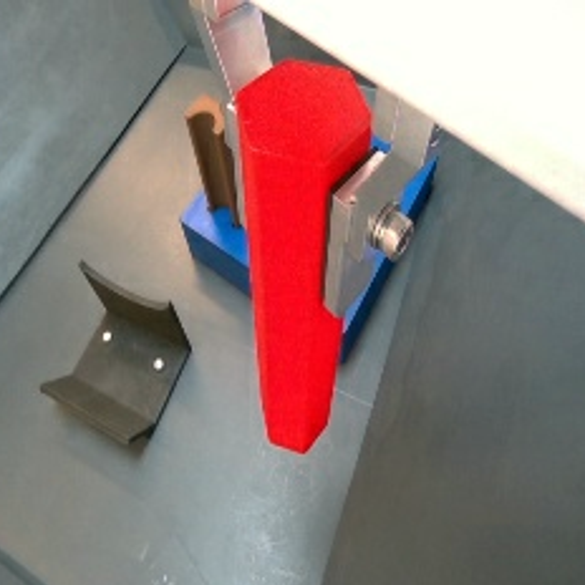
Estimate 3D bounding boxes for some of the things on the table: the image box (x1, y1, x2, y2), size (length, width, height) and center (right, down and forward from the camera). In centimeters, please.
1. black plastic bracket: [40, 262, 192, 444], [12.1, 10.8, 5.8], [-19.2, 6.6, 41.7] cm

